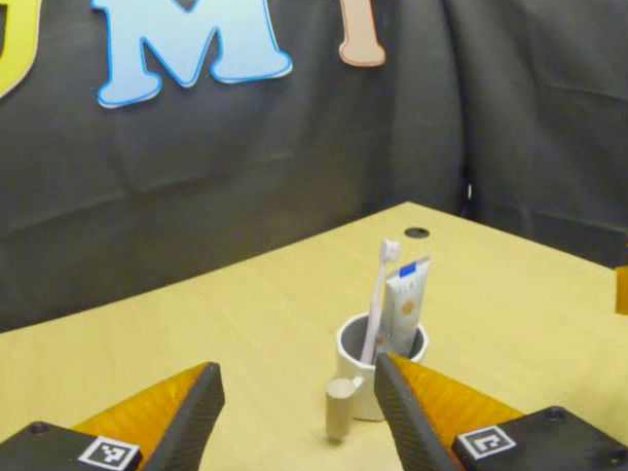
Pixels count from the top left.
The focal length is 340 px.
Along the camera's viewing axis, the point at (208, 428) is 106 mm out.
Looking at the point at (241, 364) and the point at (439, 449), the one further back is the point at (241, 364).
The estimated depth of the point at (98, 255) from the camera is 528 mm.
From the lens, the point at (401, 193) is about 906 mm away.
